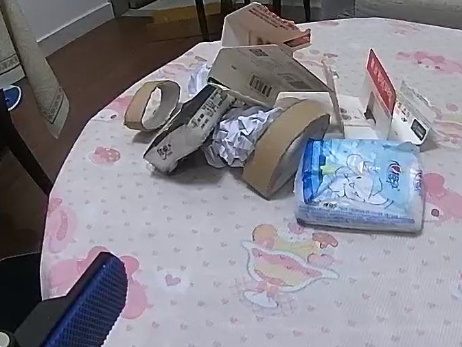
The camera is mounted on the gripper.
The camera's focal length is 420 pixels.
(1) Swinging the camera left or right: which one points it more at the pink cartoon-print cloth located at (364, 326)?
Solution: Right
(2) If a laser pointer's dot moved from the red-and-white SanDisk card package to the brown cardboard tape roll on a screen displaying this picture, would it travel left or right?
Solution: Left
(3) Suppose the robot wants the pink cartoon-print cloth located at (364, 326) to leave its view as fast as possible. Should it rotate the camera left or right?
Solution: Left
(4) Is the pixel column number of the flat blue-and-white soft tissue pack lower than that of the image's centre column?
Solution: No
(5) To slide the red-and-white SanDisk card package to the nearest side edge of the photo, which way should it move, left or right?
Solution: Right
(6) If you kept only the pixel columns with index below width / 2, would the flat blue-and-white soft tissue pack still be visible?
Solution: No
